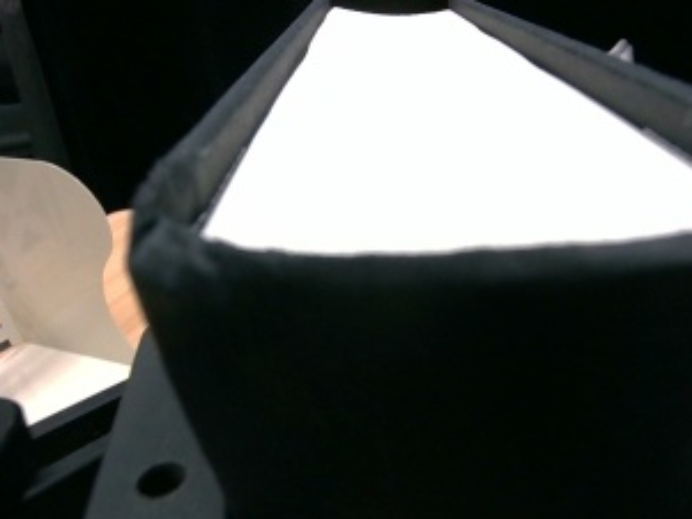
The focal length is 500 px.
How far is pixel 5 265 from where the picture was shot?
39.5cm

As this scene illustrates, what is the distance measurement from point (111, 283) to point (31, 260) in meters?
0.138

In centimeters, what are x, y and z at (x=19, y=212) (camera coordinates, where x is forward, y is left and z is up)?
(35.7, 22.2, 3.2)

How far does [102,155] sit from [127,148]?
72mm

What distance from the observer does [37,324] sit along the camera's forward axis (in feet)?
1.385

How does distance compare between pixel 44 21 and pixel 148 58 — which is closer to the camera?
pixel 44 21

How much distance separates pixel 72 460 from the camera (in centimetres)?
6.8

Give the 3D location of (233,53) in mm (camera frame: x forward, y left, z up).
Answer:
(1235, 273, 502)

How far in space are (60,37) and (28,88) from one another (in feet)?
0.501

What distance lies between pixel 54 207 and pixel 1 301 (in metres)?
0.133

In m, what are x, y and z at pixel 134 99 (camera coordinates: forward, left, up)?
(1.417, 0.580, 0.441)

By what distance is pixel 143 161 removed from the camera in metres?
1.514

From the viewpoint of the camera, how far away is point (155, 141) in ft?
4.784

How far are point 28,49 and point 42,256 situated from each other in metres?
1.116

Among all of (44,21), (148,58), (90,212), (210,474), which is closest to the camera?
(210,474)

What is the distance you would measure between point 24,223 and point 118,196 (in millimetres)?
1229

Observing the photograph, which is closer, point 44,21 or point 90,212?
point 90,212

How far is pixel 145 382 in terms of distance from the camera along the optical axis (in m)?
0.072

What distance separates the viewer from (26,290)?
1.321 ft

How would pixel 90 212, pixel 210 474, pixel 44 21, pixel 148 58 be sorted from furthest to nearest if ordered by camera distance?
pixel 148 58 → pixel 44 21 → pixel 90 212 → pixel 210 474

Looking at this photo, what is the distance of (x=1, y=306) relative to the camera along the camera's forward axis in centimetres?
42.2

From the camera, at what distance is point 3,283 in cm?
40.7
